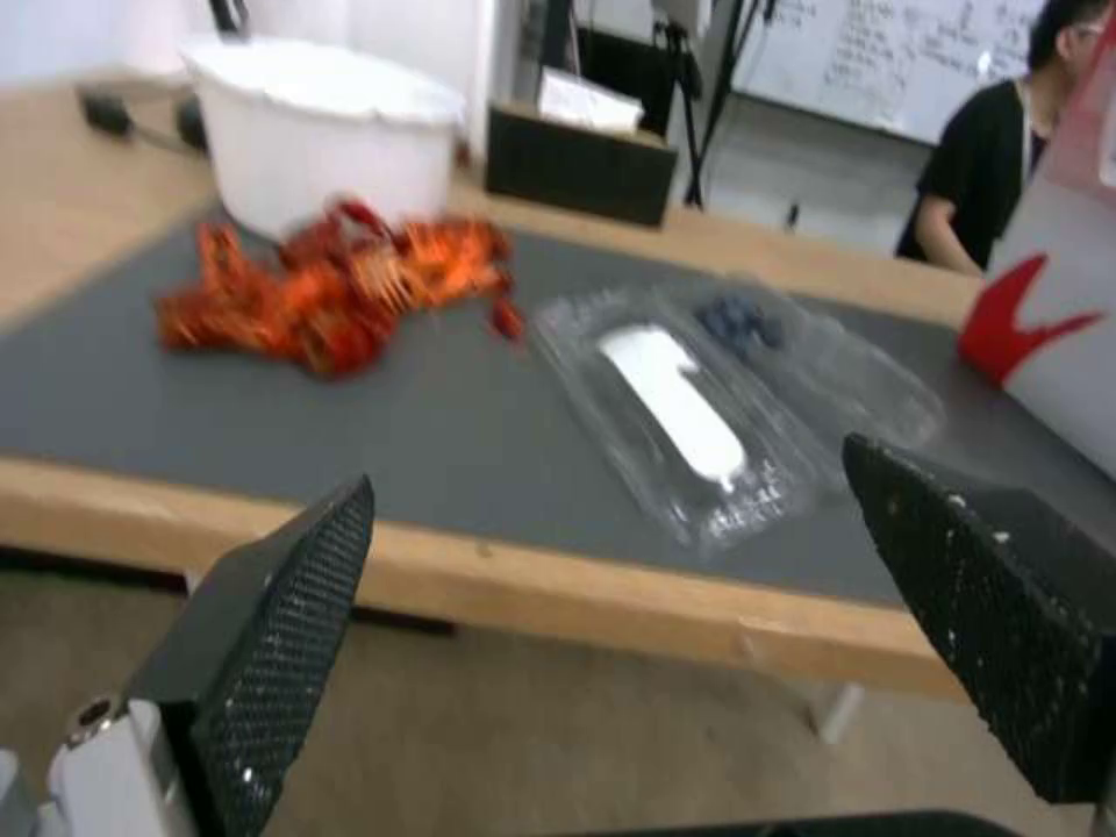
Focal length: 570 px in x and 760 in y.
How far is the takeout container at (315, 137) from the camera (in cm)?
44.0
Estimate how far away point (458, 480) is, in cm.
28.8
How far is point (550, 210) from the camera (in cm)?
69.0
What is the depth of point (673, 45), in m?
1.804
